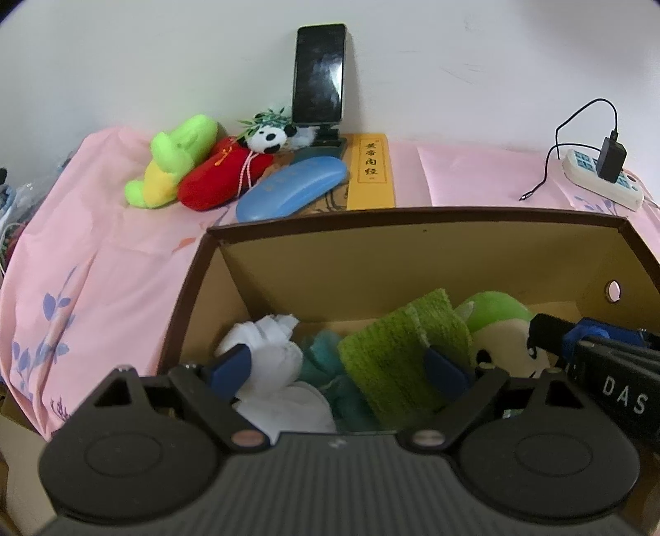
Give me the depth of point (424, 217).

Seen from the camera, point (424, 217) lies at a depth of 17.2 centimeters.

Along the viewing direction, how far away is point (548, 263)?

The camera sees point (548, 263) at a depth of 19.9 centimeters.

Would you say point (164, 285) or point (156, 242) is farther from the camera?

Between point (164, 285) and point (156, 242), the more distant from the lens is point (156, 242).

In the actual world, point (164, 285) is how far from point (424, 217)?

The real-world distance between point (164, 285) and point (424, 217) is approximately 26.0 centimeters.

